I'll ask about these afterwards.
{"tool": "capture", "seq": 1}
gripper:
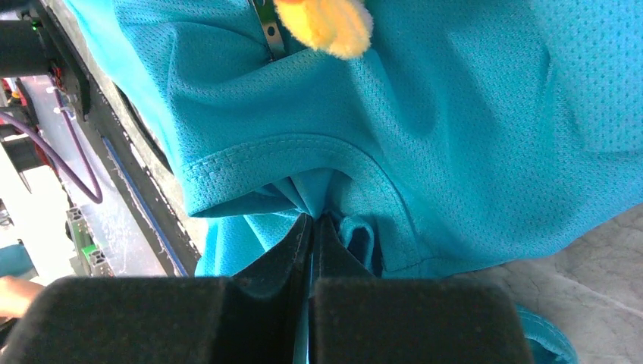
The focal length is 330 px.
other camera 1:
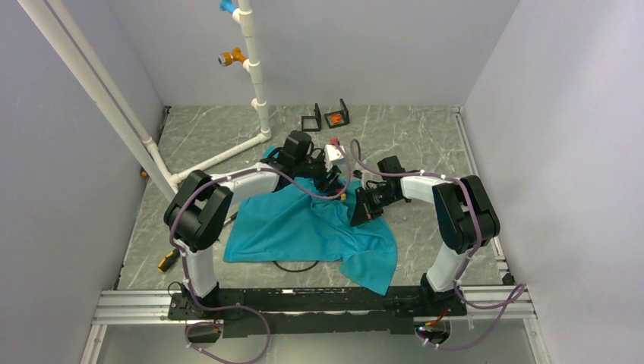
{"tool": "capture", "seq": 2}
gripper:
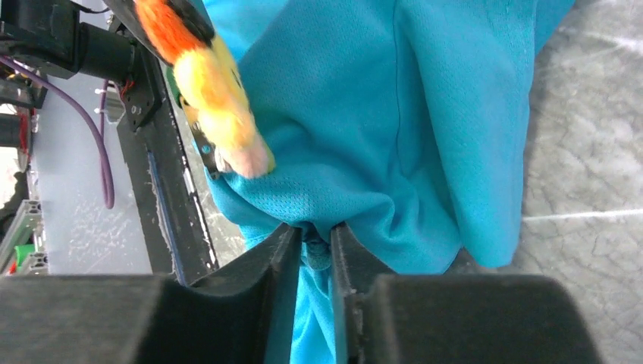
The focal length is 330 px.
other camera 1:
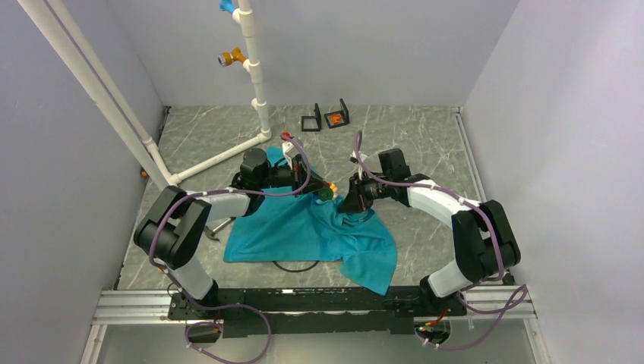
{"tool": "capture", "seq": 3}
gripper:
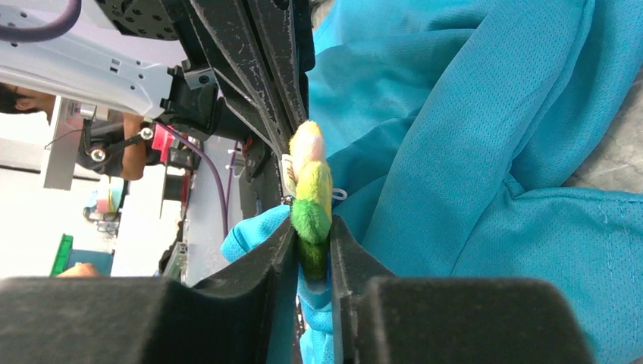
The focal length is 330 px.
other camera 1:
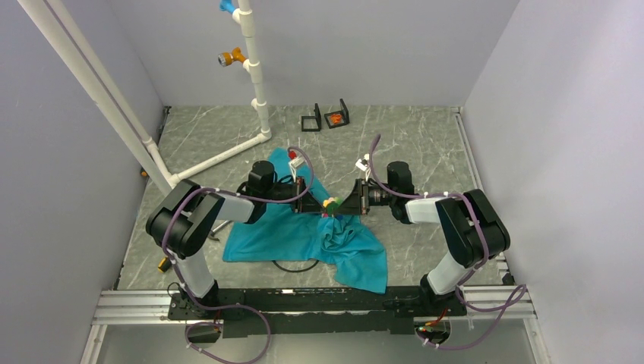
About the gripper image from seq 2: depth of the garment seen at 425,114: 165 mm
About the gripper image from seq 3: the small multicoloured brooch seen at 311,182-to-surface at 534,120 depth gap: 22 mm
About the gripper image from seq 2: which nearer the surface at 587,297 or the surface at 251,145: The surface at 251,145
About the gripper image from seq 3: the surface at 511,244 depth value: 148 mm
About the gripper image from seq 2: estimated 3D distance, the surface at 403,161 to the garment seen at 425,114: 26 mm
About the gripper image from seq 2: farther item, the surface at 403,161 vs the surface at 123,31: The surface at 123,31
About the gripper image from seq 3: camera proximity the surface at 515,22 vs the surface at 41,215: The surface at 515,22
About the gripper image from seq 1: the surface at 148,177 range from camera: 335 mm
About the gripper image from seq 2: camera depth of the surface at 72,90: 608 mm
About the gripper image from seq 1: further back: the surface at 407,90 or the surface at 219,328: The surface at 407,90
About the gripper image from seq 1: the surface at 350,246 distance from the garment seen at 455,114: 64 mm
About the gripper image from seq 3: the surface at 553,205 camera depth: 141 mm
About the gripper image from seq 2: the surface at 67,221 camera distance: 591 mm
